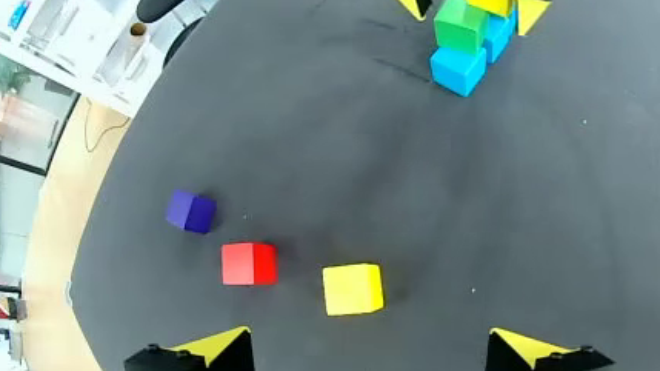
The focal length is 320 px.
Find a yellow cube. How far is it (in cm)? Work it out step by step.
Position in the image: (354, 285)
Edges: (351, 264), (355, 313)
Span in pixels = √((355 - 351)² + (313 - 264)²) = 49 px
Real span ≈ 3.0 cm
Depth = focal length × real span / span in pixels = 320 × 3.0 / 49 = 19.6 cm
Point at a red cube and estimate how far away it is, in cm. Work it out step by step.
Position in the image: (248, 262)
Edges: (249, 243), (249, 284)
Span in pixels = 284 - 243 = 41 px
Real span ≈ 2.9 cm
Depth = focal length × real span / span in pixels = 320 × 2.9 / 41 = 22.6 cm
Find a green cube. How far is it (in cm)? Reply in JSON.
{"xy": [460, 22], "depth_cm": 17.6}
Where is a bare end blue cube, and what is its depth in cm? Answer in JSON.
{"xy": [456, 70], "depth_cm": 20.3}
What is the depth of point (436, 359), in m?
0.20
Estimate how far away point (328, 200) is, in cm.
24.1
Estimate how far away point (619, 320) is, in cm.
16.7
